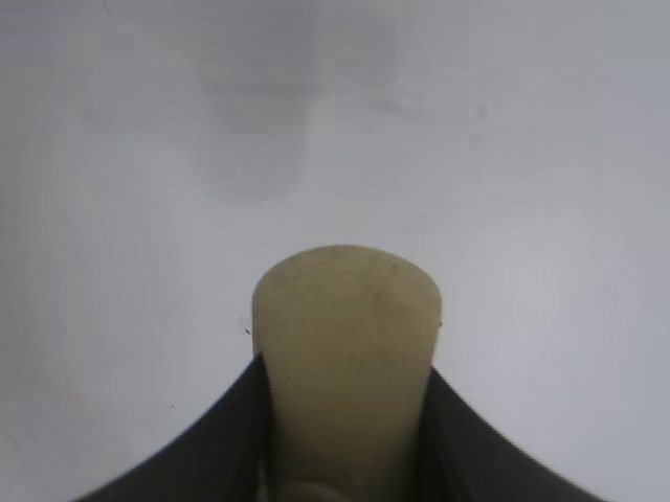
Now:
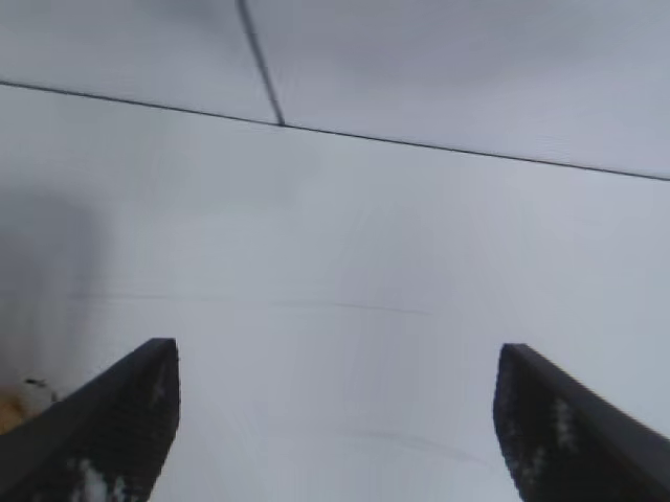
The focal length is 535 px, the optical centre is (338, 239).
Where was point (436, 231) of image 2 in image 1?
out of view
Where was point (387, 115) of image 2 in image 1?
out of view
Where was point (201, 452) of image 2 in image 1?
[80, 99]
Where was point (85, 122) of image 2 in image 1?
out of view
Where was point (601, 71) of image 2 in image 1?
out of view
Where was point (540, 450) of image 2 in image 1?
on the gripper
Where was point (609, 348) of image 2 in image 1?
out of view
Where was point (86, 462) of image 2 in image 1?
on the gripper
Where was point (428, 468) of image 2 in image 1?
[392, 111]
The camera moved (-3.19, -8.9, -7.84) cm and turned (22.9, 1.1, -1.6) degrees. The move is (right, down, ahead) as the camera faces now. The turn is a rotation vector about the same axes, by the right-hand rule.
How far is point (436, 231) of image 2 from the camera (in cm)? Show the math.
Match in image 1: out of view, so can't triangulate
Depth by eye ≈ 32.0 cm
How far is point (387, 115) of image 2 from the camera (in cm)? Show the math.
Match in image 1: out of view, so can't triangulate
Depth by eye ≈ 30.6 cm
